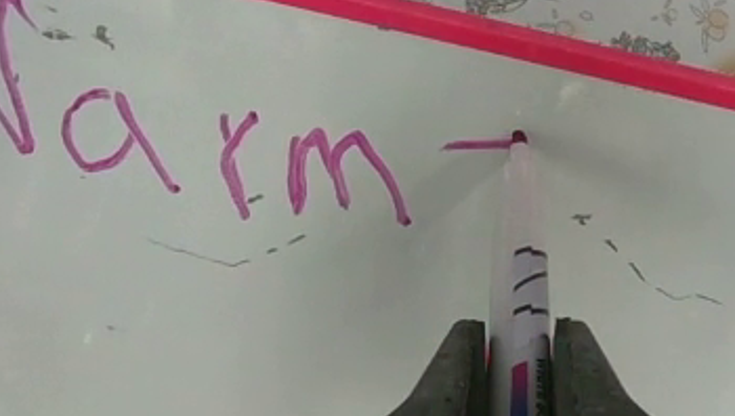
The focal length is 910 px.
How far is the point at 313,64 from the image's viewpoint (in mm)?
202

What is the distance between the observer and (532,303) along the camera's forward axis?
0.450ft

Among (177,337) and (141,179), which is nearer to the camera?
(141,179)

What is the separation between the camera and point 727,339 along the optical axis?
21.5 centimetres

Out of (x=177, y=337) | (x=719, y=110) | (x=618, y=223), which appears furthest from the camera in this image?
(x=177, y=337)

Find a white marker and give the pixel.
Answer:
(519, 263)

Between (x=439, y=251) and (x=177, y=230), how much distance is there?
66 mm

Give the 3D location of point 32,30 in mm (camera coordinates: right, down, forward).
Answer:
(-72, -39, 215)

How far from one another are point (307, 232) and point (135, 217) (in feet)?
0.142

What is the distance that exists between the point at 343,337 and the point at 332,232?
0.104 feet

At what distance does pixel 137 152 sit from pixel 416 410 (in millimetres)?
143

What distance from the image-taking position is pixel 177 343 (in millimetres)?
254

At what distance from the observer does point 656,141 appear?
19.2 centimetres

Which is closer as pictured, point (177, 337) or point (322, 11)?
point (322, 11)

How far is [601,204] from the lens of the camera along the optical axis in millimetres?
204

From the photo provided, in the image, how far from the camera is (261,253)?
234 millimetres

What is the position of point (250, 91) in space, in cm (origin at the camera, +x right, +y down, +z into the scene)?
(-2.5, -2.6, 21.0)

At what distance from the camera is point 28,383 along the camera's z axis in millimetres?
271
